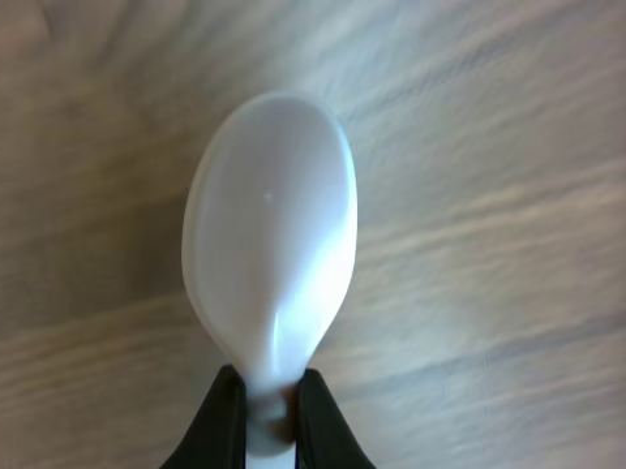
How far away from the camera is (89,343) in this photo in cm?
18.0

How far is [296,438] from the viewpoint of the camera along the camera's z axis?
0.268 ft

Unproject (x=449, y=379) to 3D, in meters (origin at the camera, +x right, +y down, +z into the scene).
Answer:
(0.065, 0.070, 0.208)

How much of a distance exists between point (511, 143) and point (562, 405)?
135mm

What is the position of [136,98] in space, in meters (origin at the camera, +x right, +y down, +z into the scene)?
(-0.068, -0.053, 0.158)

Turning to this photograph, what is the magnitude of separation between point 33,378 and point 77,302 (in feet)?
0.15

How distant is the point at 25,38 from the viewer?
0.15 meters

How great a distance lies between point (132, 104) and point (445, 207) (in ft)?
0.44

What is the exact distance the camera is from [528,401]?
0.22m

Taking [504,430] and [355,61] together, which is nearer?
[355,61]

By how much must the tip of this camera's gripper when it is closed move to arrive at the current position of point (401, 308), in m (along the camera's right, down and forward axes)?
(0.049, -0.001, 0.100)

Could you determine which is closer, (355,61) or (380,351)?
(355,61)

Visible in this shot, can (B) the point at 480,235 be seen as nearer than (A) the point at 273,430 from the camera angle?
No

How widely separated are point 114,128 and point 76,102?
0.02m

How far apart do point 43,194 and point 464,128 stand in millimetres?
174

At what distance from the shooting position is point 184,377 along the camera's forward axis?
19.0 centimetres

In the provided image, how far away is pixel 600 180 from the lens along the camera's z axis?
0.628ft

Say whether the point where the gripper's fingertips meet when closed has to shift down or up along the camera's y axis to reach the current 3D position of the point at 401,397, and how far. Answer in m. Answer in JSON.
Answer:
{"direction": "down", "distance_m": 0.045}

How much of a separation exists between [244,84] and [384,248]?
0.09m

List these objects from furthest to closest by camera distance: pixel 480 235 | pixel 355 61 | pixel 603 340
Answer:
pixel 603 340 → pixel 480 235 → pixel 355 61

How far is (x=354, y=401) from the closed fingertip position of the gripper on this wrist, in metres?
0.12

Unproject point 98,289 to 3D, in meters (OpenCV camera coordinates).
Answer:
(-0.093, 0.024, 0.175)

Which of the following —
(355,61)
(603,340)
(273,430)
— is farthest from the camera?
(603,340)

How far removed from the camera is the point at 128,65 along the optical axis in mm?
155

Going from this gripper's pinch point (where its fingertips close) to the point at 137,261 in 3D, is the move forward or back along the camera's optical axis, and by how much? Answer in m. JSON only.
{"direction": "forward", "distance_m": 0.079}

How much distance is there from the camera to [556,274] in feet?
0.66

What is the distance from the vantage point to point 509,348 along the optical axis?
20.7 cm
